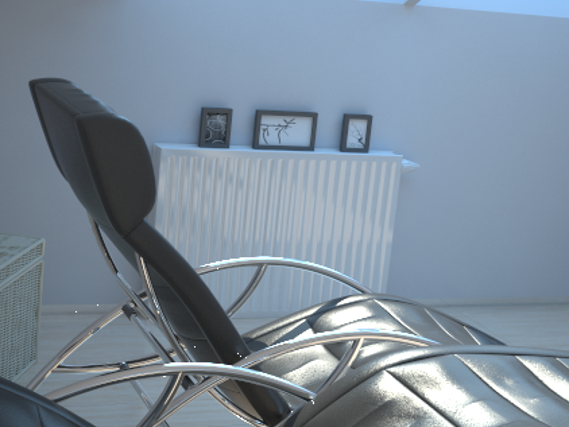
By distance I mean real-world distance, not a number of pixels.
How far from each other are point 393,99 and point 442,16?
0.46 metres

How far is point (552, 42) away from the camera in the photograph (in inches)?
236

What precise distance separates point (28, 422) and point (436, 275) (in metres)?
3.69

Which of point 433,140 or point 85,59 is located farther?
point 433,140

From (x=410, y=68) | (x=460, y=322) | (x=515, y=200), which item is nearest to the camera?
(x=460, y=322)

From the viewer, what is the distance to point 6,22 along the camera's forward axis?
4990 millimetres

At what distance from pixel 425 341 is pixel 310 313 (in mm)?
702

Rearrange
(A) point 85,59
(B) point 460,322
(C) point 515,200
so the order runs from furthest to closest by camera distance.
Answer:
(C) point 515,200 > (A) point 85,59 > (B) point 460,322

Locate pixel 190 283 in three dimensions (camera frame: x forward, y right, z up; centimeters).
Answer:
(321, -25, -19)

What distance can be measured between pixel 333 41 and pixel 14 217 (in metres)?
1.67

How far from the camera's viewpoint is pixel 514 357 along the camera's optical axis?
319cm

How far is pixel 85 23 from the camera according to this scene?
5115 mm

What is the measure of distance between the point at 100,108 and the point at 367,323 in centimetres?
133

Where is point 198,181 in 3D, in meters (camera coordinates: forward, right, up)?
(5.35, -0.38, 0.15)

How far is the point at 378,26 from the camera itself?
5629mm

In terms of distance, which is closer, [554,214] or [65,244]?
[65,244]

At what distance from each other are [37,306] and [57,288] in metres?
0.65

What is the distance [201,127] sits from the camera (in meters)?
5.37

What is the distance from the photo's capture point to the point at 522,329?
19.3 ft

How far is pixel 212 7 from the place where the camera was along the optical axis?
5307 mm

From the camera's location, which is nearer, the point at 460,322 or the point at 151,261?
the point at 151,261

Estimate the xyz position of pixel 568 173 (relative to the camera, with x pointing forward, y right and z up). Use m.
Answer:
(6.23, 1.47, 0.21)

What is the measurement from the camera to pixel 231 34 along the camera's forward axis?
5372mm
